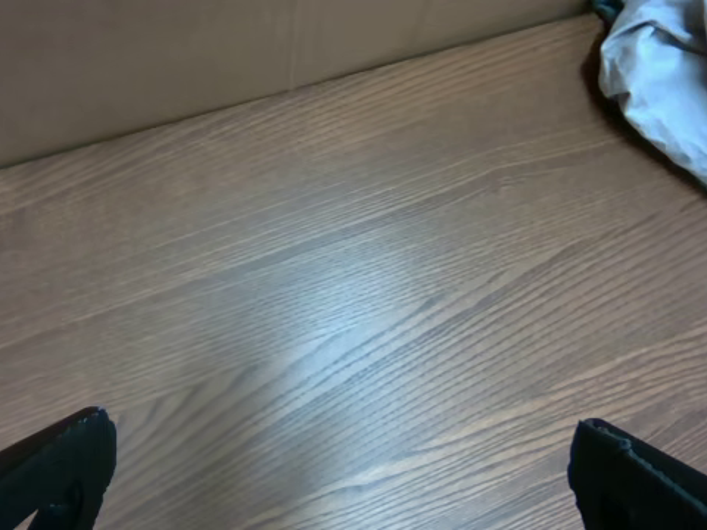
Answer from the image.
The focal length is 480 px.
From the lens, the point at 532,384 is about 46 cm away.
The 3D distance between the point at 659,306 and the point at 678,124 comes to 19 cm.
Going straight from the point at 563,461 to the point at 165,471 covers 35 cm.
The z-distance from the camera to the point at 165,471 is 40 cm.
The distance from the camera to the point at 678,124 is 50 cm.
